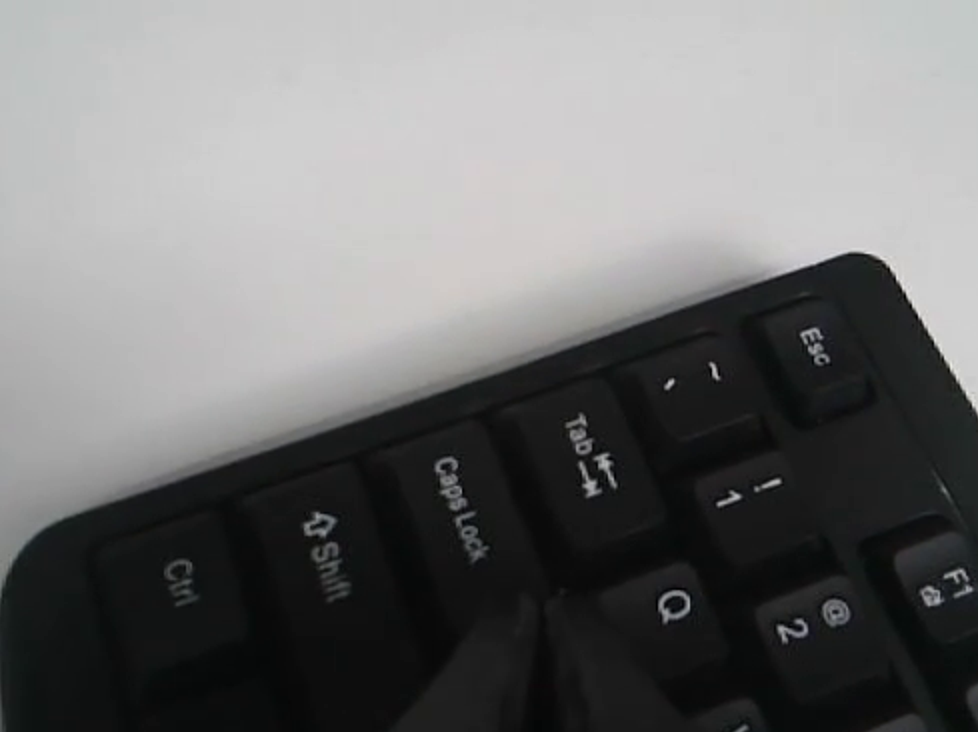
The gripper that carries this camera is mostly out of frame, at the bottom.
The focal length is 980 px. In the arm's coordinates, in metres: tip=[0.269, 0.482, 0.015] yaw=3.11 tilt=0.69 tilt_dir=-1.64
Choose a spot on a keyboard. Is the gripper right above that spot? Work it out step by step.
Keyboard: at (771, 481)
Where the gripper would land: (526, 728)
Error right in the picture ~ 0.032 m
Error up in the picture ~ 0.032 m
Picture right, in the arm's axes = (cos(yaw), sin(yaw)) = (cos(3.11), sin(3.11)) = (-1.000, 0.032)
Picture up, in the arm's axes = (-sin(yaw), cos(yaw)) = (-0.032, -1.000)
Move = error right * picture right + error up * picture up = 0.032 * (-1.000, 0.032) + 0.032 * (-0.032, -1.000) = (-0.033, -0.031) m
Goal = tip + move = (0.269, 0.482) + (-0.033, -0.031) = (0.236, 0.451) m
Distance to move = sqrt((-0.033)**2 + (-0.031)**2) = 0.045 m
Lined up (within 0.02 m)? 0.045 >= 0.02, so no
